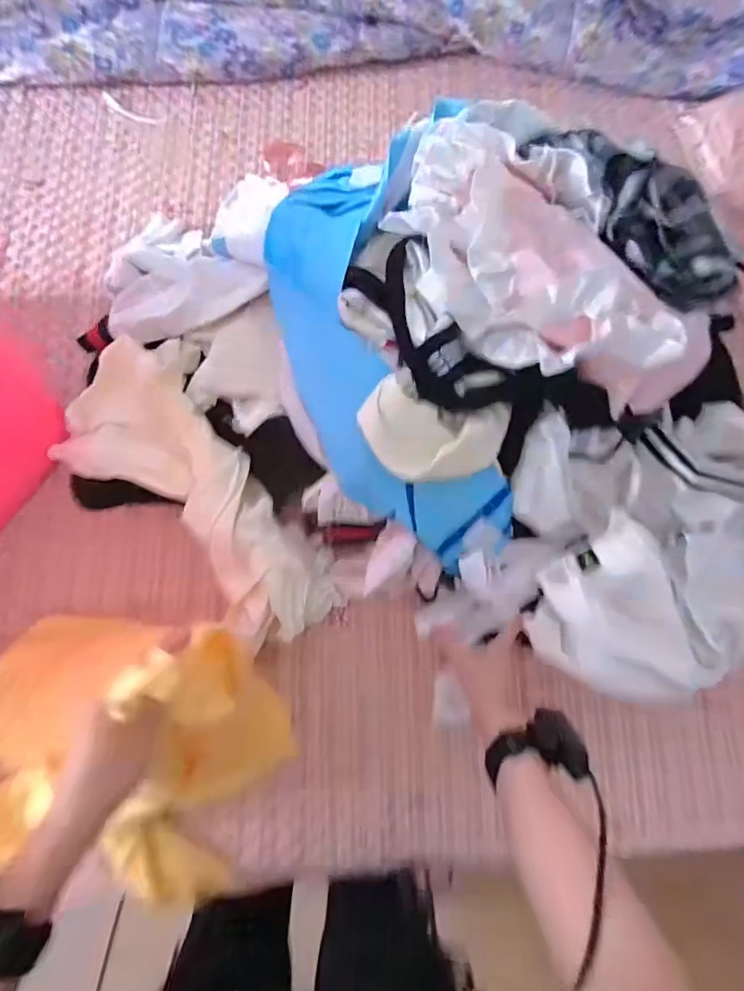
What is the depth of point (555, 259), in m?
0.479
